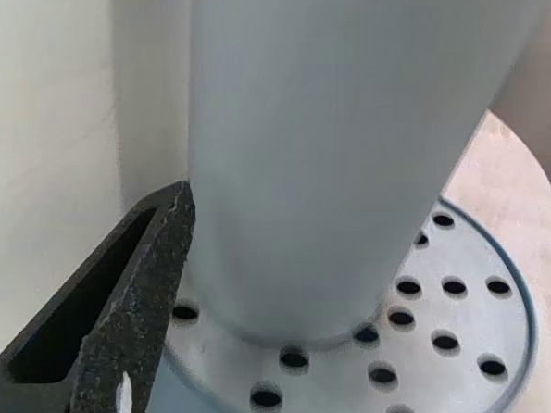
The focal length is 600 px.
> Compared to point (394, 264), how much farther from the lens is point (507, 162) (metres)?
0.191m
> Determine the distance from point (251, 215) to point (39, 182). Answer in metres.
0.053m
> Distance of point (294, 68) relative to point (75, 250) (metres)?
0.087m
